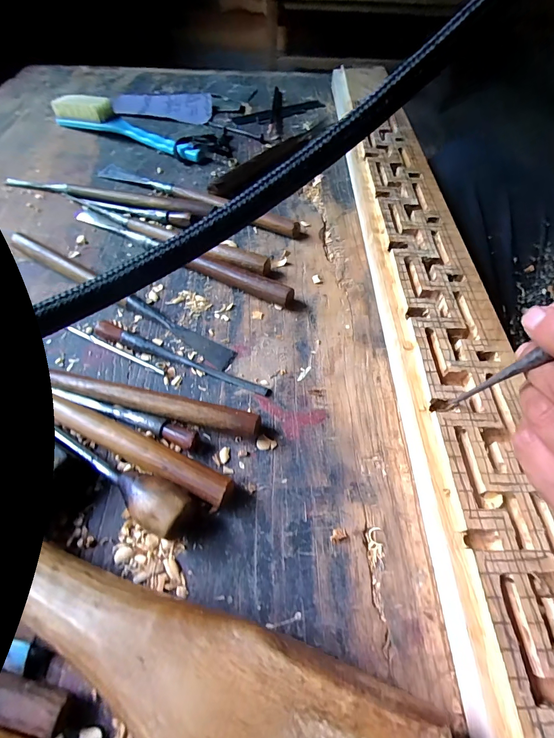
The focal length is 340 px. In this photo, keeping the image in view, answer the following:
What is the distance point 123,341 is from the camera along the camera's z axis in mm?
280

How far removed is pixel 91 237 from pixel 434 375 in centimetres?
35.3

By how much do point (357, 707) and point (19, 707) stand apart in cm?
15.4

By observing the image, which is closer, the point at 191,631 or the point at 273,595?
the point at 191,631

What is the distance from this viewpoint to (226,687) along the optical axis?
14.1 centimetres

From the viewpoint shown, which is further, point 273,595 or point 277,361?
point 277,361

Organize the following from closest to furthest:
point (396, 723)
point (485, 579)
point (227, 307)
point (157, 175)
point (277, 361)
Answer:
point (396, 723) → point (485, 579) → point (277, 361) → point (227, 307) → point (157, 175)

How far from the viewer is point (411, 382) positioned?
0.24 metres

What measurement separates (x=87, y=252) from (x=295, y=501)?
0.31 m

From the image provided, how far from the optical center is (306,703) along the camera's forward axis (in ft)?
0.45

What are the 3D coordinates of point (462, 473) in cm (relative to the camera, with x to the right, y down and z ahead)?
(10.9, 6.2, 20.2)

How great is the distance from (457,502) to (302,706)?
4.92 inches

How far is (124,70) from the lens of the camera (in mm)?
581

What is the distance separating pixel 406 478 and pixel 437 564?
0.05 meters

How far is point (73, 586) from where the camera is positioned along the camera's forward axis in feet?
0.55

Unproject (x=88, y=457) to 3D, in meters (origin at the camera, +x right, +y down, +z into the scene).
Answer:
(-0.123, 0.058, 0.224)

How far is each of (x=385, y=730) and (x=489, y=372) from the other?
0.21 metres

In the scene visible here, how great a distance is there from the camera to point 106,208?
378 millimetres

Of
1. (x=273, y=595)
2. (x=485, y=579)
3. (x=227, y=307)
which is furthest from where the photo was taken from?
(x=227, y=307)

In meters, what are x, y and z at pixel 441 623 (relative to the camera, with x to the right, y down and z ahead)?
(0.091, 0.141, 0.189)

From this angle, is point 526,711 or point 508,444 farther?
point 508,444

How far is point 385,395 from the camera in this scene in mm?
265

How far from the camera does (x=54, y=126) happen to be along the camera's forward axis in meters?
0.48
